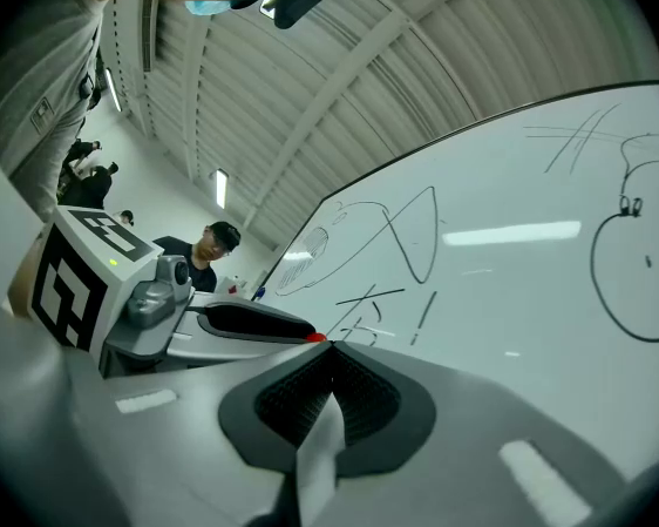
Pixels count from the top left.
The surface at (x=217, y=160) sits 248 cm from the camera.
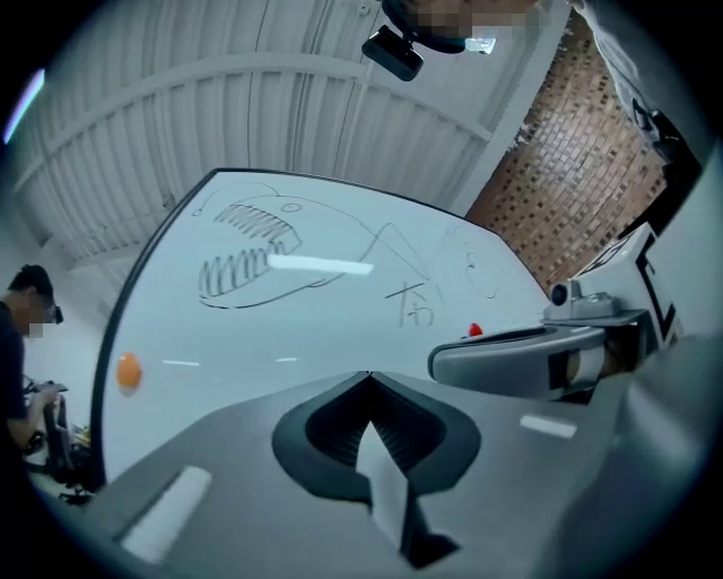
The surface at (x=278, y=318) sits 14 cm from the camera.
